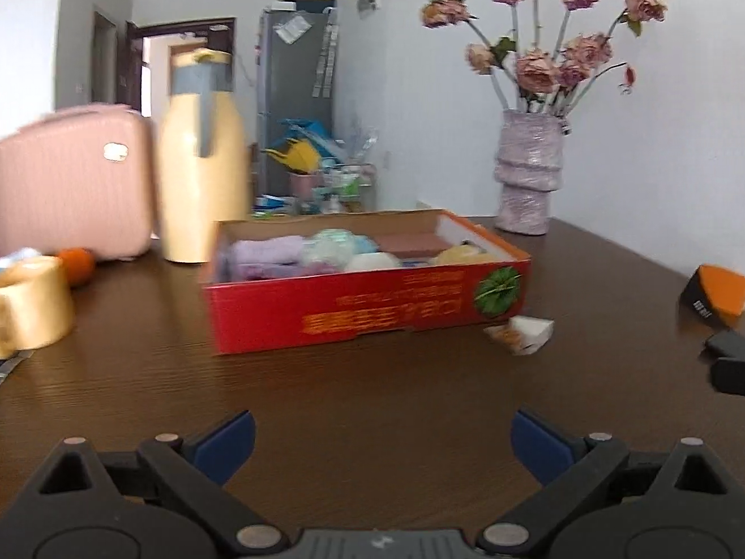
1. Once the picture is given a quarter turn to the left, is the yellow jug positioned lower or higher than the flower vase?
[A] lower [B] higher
A
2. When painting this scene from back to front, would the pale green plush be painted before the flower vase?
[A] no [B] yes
A
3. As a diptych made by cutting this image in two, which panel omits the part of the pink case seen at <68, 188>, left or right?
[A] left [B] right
B
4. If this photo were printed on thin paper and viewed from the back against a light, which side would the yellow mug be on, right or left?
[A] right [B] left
A
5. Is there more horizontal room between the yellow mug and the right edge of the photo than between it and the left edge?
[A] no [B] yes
B
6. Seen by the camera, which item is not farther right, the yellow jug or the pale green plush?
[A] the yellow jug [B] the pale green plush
A
